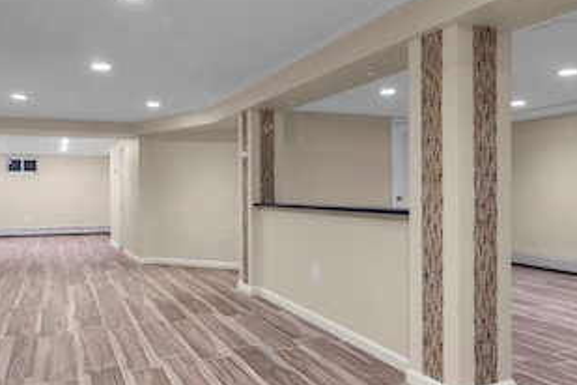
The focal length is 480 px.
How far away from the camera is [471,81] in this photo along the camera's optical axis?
2683mm

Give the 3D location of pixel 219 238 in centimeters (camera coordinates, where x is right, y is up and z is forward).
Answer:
(-112, -72, 758)

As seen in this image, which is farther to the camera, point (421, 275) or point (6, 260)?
point (6, 260)

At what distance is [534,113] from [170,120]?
210 inches

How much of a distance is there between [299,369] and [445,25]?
2293 mm

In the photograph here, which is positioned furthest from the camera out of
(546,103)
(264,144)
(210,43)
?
(546,103)

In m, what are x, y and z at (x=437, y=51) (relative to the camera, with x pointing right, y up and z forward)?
(0.84, 0.80, 2.79)

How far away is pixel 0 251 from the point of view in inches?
373

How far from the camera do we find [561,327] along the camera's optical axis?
432 centimetres

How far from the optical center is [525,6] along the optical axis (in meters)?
2.43

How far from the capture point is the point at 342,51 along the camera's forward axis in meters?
3.59

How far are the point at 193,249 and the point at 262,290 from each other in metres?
2.63

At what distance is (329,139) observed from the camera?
6.97m

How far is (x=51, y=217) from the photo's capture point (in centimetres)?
1272

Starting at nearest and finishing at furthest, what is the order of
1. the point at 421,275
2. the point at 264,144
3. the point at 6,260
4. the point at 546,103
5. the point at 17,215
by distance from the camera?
the point at 421,275
the point at 264,144
the point at 546,103
the point at 6,260
the point at 17,215

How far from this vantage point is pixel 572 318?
4.64m

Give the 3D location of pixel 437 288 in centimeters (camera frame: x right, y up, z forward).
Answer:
(84, -55, 280)

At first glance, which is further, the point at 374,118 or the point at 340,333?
the point at 374,118

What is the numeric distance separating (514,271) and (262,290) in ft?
12.5

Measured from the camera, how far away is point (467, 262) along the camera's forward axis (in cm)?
269

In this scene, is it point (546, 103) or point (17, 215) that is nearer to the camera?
point (546, 103)

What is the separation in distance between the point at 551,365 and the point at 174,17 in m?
3.45

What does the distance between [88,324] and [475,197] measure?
3.41 meters
